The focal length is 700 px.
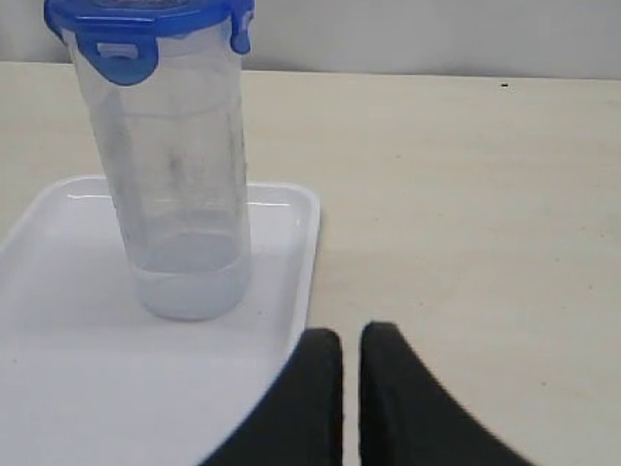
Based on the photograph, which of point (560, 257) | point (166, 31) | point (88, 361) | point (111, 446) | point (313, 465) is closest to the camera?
point (313, 465)

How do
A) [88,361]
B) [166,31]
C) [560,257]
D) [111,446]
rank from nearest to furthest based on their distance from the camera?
[166,31] < [111,446] < [88,361] < [560,257]

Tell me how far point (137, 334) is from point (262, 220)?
4.96 inches

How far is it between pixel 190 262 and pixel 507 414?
18.1 cm

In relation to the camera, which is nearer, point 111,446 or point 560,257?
point 111,446

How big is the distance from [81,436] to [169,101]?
0.17 m

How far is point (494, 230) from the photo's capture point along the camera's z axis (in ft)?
1.55

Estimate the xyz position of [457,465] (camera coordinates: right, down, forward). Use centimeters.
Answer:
(1.5, 2.4, 7.2)

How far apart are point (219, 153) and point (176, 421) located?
0.436ft

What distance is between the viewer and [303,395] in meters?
0.09

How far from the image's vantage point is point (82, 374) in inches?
14.70

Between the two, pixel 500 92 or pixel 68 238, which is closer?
pixel 68 238

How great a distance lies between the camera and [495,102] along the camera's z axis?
630 millimetres

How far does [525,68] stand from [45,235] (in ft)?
1.49

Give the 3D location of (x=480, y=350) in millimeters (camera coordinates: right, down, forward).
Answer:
(93, 64, 381)

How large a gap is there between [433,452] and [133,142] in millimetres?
274

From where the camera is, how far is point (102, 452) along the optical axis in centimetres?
33.4

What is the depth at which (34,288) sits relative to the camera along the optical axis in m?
0.43

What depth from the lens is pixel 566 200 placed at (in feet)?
1.64

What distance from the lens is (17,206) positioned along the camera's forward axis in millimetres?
505

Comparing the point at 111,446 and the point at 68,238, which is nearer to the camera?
the point at 111,446

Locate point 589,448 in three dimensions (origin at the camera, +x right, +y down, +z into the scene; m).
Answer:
(0.131, 0.101, 0.330)

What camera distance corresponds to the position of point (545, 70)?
0.66 metres
